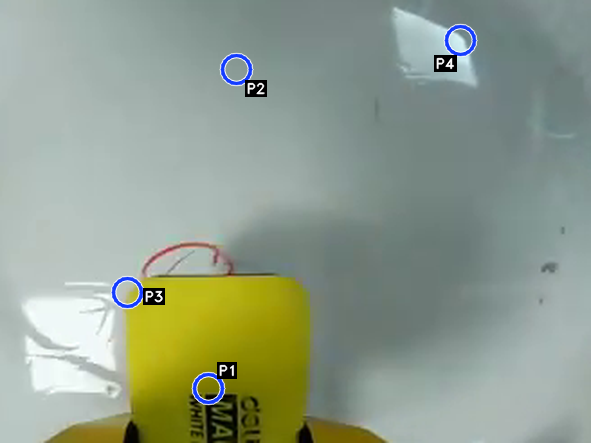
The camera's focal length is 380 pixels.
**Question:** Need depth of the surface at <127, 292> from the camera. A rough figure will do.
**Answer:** 16 centimeters

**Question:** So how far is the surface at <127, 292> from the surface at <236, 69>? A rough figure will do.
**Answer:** 12 centimeters

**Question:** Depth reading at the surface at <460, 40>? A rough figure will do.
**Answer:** 20 centimeters

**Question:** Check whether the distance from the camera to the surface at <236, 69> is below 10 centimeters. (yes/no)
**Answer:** No

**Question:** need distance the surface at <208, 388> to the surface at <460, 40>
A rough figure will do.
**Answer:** 23 centimeters

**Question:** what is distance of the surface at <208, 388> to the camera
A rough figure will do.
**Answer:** 8 centimeters

